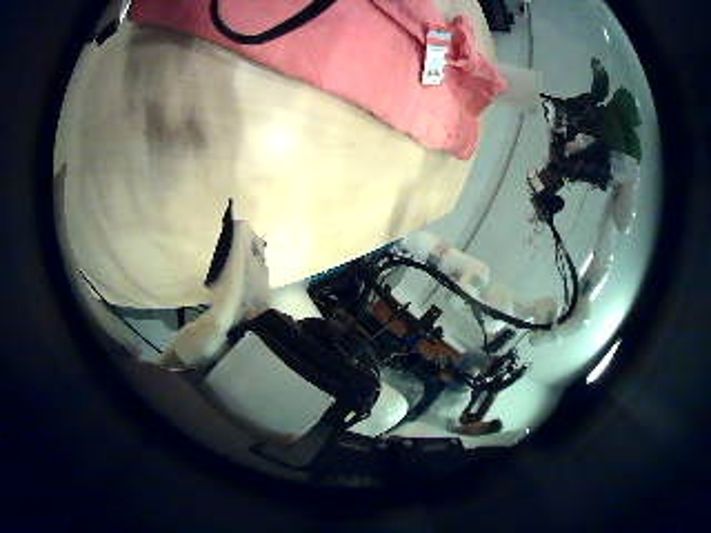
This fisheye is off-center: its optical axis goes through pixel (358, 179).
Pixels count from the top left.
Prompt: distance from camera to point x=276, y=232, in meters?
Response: 0.18 meters

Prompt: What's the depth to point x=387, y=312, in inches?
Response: 53 inches

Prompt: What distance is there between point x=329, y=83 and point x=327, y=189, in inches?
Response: 5 inches

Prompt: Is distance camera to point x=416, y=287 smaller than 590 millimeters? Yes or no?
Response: No

